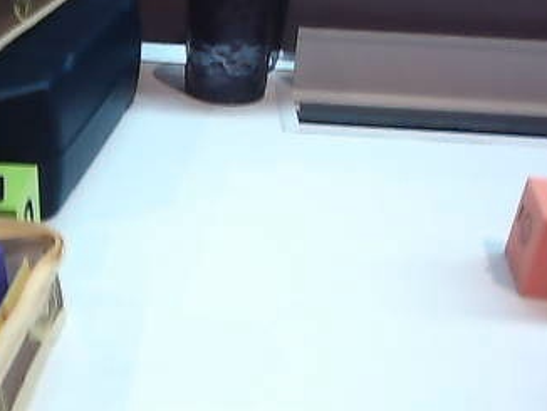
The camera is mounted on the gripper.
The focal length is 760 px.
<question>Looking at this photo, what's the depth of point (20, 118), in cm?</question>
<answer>~41.3 cm</answer>
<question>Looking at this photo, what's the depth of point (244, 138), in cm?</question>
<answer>~60.3 cm</answer>
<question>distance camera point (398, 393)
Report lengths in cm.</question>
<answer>~35.7 cm</answer>
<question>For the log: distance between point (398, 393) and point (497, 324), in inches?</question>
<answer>~3.4 in</answer>
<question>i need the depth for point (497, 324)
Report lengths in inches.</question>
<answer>~16.4 in</answer>
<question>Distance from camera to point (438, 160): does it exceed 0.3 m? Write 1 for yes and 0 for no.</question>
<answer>1</answer>
